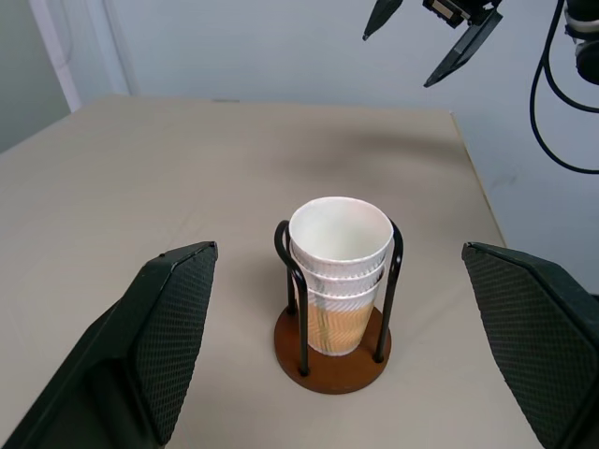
Depth-wise, which is further back, the surface at (411, 411) or the paper cups at (339, 271)? Reply in plain English.
Answer: Comparing how far the surface at (411, 411) and the paper cups at (339, 271) are from the camera, the farther is the surface at (411, 411).
How far off is the surface at (367, 272) from whoever took this picture? [cm] A rough figure will do. Reply in plain English.
Answer: The depth of the surface at (367, 272) is 24 cm.
Which of the surface at (106, 57) and the surface at (125, 402) is at the front, depth-wise? Reply in plain English.
Answer: Between the surface at (106, 57) and the surface at (125, 402), the lens is nearest to the surface at (125, 402).
Of the surface at (559, 383) and the surface at (399, 378), is the latter farther from the camera? True or false?
Answer: true
Any idea how far the paper cups at (339, 271) is from the surface at (284, 256)? [cm] A rough figure will do. Reply in plain English.
Answer: The segment joining the paper cups at (339, 271) and the surface at (284, 256) has a length of 4 cm.
How far does the camera sit from the surface at (284, 256)? [cm] A rough figure will do. Reply in plain English.
Answer: From where the picture was taken, the surface at (284, 256) is about 24 cm away.
